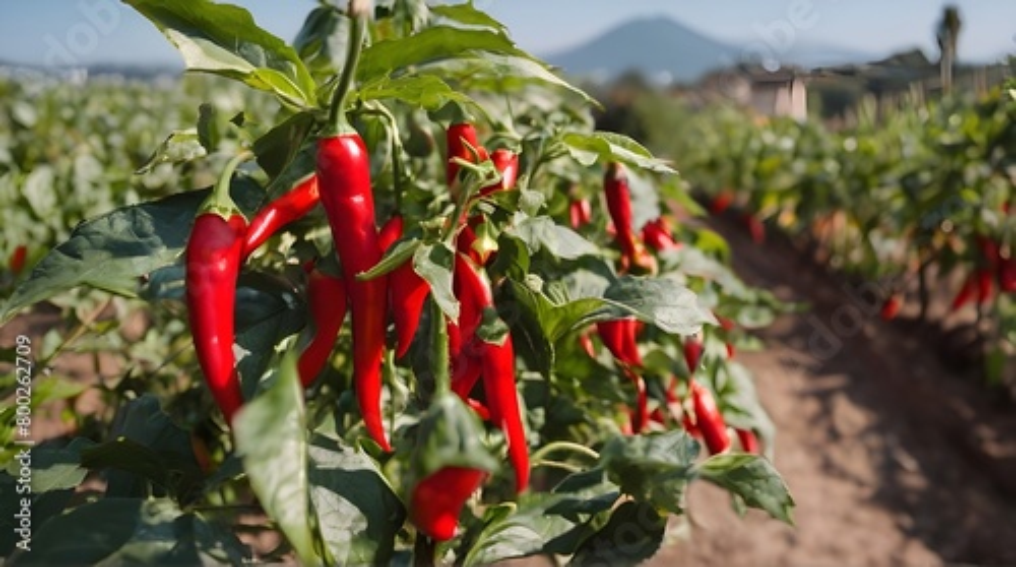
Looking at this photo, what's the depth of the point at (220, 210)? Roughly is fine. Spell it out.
fifty-seven centimetres
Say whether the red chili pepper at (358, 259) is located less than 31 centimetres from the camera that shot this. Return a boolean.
false
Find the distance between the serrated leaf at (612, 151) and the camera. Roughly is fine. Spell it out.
sixty-two centimetres
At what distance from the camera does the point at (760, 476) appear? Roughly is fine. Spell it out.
fifty-nine centimetres
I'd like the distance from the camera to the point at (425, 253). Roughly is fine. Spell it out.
fifty-six centimetres
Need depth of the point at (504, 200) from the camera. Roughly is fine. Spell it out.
sixty-two centimetres
